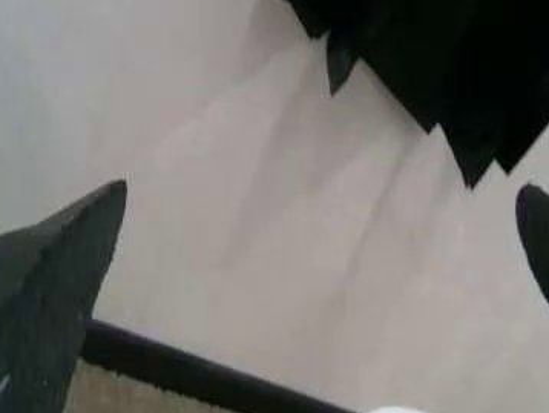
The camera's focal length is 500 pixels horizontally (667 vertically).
From the camera's point of view, is the spot at column 281, row 71 more than 20cm away? Format: JSON
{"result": true}

Estimate how far from the lens the spot at column 128, row 393 is. Measure in cm. Format: JSON
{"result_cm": 63.2}

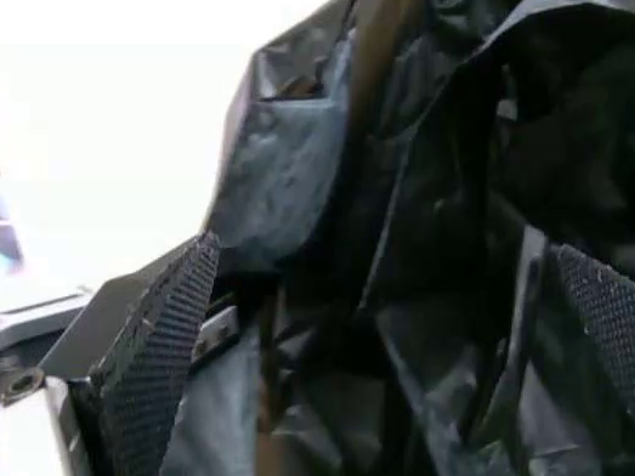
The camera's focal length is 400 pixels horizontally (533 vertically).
From the camera's point of view, is the spot at column 582, row 97 more than 50cm away? Format: JSON
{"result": false}

Estimate how far from the lens the spot at column 90, row 219 is. Measure in cm. Format: JSON
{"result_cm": 42.6}

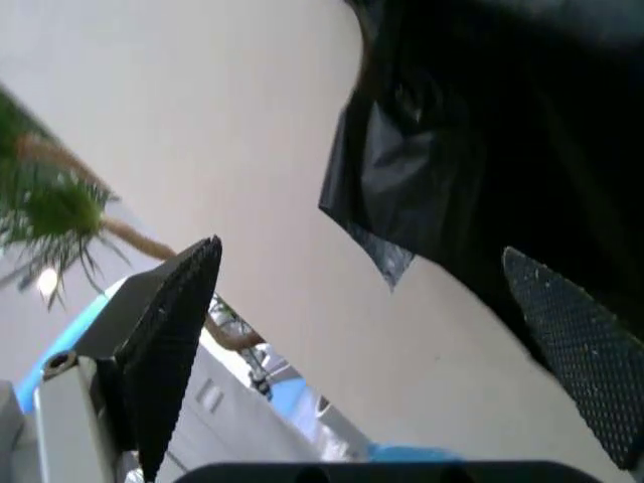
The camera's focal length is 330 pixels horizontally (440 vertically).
From the camera's point of view, is the spot at column 417, row 109 more than 40cm away? Format: JSON
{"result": false}

Estimate how far from the lens the spot at column 391, row 160 is. Measure in cm. Format: JSON
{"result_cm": 27.9}

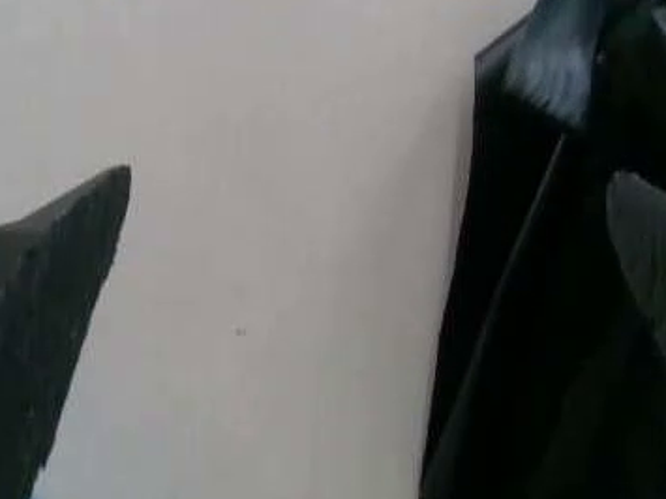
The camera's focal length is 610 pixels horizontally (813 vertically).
From the camera's point of view, is the spot at column 368, row 498 more than 100cm away? Format: JSON
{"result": false}

Estimate how far from the lens the spot at column 226, row 107 is. Measure in cm. Format: JSON
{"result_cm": 46.7}

